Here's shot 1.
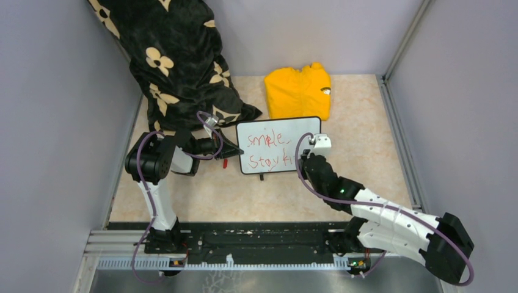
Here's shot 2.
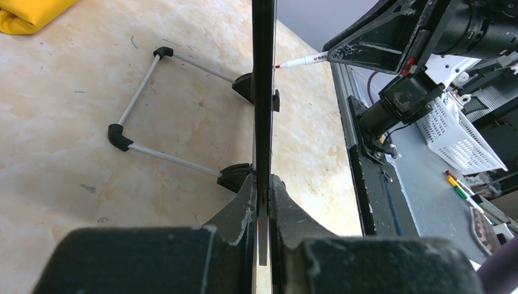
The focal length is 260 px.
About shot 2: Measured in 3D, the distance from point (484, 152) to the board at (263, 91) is 103 centimetres.
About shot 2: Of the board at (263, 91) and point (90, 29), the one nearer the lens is the board at (263, 91).
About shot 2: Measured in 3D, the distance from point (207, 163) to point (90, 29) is 19 centimetres.
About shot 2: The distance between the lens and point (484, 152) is 83 centimetres.
